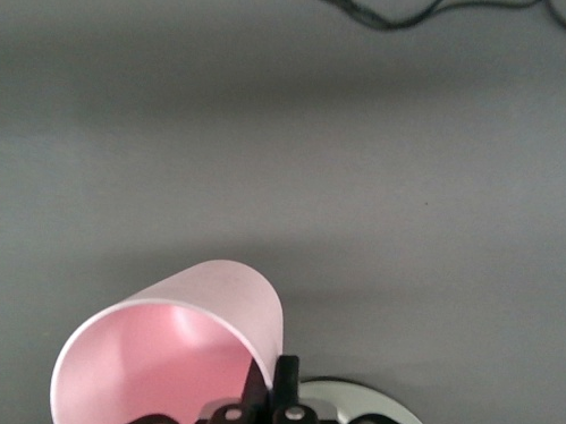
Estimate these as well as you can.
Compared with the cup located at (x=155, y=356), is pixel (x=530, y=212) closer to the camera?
Nope

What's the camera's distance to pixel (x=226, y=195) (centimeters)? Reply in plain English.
The distance from the camera to pixel (x=226, y=195) is 43.6 centimeters.

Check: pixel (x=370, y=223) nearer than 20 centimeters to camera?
Nope

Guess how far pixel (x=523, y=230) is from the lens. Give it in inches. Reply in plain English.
Along the camera's viewing axis, pixel (x=523, y=230) is 16.3 inches out.

